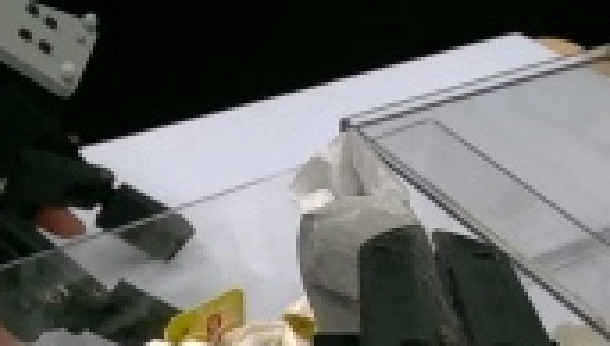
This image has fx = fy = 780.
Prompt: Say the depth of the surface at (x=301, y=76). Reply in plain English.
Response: In camera coordinates, the surface at (x=301, y=76) has a depth of 143 cm.

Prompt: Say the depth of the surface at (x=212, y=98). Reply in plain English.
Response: In camera coordinates, the surface at (x=212, y=98) has a depth of 136 cm.

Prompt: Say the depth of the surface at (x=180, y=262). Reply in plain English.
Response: In camera coordinates, the surface at (x=180, y=262) has a depth of 25 cm.

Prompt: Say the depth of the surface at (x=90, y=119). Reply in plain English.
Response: In camera coordinates, the surface at (x=90, y=119) has a depth of 127 cm.

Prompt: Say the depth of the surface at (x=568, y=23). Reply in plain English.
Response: In camera coordinates, the surface at (x=568, y=23) has a depth of 152 cm.

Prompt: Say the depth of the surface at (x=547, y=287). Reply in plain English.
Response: In camera coordinates, the surface at (x=547, y=287) has a depth of 19 cm.

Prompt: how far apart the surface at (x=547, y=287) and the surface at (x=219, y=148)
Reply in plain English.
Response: The distance from the surface at (x=547, y=287) to the surface at (x=219, y=148) is 30 cm.

